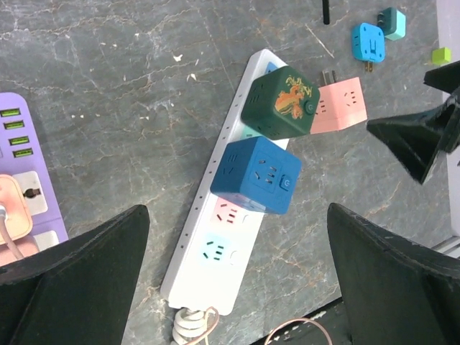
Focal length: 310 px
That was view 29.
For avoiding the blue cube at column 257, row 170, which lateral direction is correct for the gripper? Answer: Left
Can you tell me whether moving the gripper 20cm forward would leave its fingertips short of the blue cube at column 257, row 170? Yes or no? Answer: No
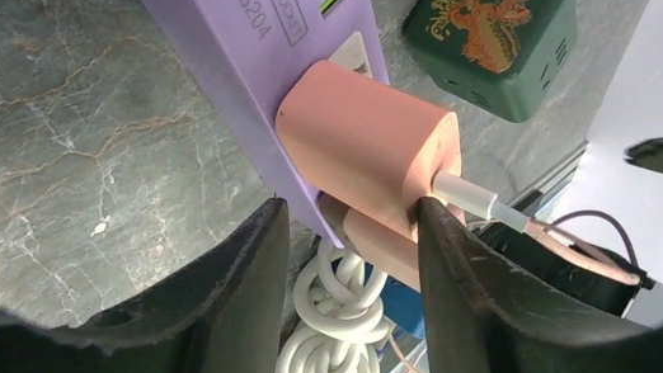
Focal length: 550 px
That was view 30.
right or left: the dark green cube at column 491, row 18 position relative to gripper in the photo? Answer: Right
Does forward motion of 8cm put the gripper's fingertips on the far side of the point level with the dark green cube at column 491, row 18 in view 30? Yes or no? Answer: No
